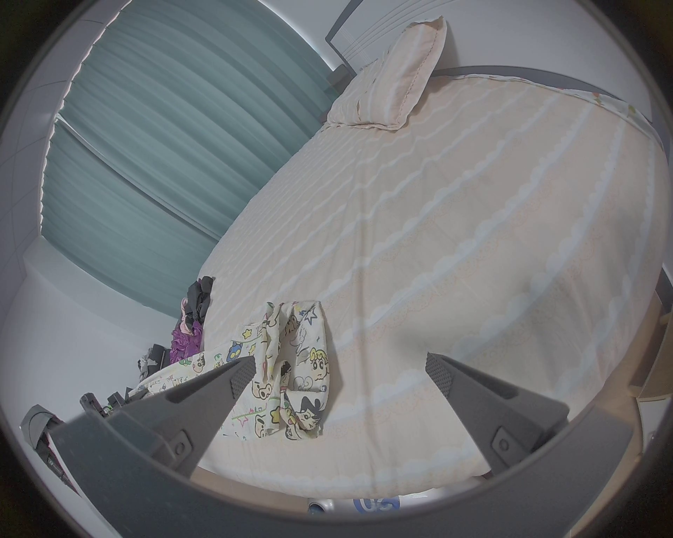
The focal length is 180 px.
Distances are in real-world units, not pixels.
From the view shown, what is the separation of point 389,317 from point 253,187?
1.61m

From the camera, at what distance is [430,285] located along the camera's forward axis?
171 millimetres

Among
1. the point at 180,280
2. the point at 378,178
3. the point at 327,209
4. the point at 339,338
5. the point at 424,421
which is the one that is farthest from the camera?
the point at 180,280

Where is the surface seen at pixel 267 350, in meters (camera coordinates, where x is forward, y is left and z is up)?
(0.231, 0.096, -0.114)

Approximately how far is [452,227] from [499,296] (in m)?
0.09

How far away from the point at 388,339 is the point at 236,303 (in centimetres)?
45.1

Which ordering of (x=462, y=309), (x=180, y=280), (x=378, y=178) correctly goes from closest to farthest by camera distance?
(x=462, y=309) < (x=378, y=178) < (x=180, y=280)

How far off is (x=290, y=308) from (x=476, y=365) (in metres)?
0.25

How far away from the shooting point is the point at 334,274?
0.27 metres

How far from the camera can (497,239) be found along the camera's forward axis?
14.3 centimetres

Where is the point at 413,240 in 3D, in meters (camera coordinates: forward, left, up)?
(0.208, -0.093, 0.034)

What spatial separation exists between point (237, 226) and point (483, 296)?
1.26 meters

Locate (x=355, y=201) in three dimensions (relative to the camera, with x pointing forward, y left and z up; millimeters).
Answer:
(321, -37, 125)

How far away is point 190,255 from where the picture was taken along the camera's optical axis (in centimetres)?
157.5

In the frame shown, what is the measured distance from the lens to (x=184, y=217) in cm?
130.9

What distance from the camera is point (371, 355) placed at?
0.572 ft

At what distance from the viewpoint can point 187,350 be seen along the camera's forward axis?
488 millimetres

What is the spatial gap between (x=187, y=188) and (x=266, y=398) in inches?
68.52

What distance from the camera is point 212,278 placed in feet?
2.80

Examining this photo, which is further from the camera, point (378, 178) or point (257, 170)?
point (257, 170)

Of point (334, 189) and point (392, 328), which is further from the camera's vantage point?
point (334, 189)

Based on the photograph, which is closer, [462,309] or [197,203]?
[462,309]

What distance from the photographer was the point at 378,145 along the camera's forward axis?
376 mm
